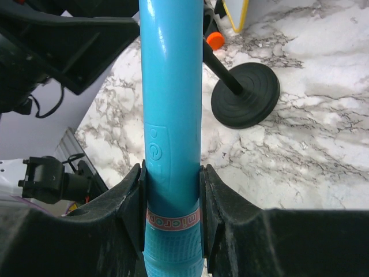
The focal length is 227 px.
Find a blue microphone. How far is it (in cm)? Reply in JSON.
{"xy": [172, 115], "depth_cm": 11.3}
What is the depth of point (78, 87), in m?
0.210
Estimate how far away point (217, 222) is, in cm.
7.0
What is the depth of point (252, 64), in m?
0.360
